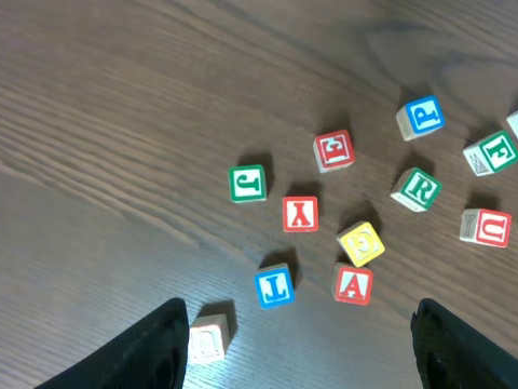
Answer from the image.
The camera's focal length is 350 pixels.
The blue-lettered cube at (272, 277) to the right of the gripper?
No.

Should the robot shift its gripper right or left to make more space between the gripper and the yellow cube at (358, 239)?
left

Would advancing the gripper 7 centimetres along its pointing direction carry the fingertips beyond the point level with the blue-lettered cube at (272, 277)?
No.

